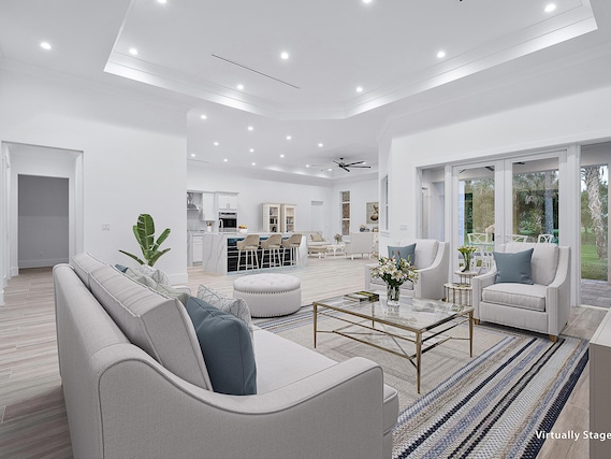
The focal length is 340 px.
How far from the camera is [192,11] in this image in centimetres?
373

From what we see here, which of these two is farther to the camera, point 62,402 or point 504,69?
point 504,69

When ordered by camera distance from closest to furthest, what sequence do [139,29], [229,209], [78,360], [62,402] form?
1. [78,360]
2. [62,402]
3. [139,29]
4. [229,209]

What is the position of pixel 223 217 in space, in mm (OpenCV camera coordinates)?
(-2621, -379, 11006)

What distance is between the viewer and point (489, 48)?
14.7ft

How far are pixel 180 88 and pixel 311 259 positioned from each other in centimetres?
633

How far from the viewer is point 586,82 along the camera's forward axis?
421 centimetres

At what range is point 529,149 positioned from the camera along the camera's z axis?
4.68 meters

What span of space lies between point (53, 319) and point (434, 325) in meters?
4.01

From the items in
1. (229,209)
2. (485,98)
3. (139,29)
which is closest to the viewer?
(139,29)

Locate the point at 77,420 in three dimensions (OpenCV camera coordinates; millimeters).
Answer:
(-769, 646, 1158)

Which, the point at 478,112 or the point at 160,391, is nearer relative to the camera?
the point at 160,391

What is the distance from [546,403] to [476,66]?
430cm

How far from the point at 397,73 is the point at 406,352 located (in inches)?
168

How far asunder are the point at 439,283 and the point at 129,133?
5.17 m

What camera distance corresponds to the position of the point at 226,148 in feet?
30.2

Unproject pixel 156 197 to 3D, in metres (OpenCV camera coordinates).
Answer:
(-2.50, -0.54, 5.74)

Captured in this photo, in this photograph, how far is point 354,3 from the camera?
3.59 meters

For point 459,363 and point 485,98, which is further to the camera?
point 485,98

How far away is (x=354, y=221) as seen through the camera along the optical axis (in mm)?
13553

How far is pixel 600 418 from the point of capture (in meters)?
1.28

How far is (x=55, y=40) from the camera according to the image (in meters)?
4.02

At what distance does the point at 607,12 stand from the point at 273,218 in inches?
391
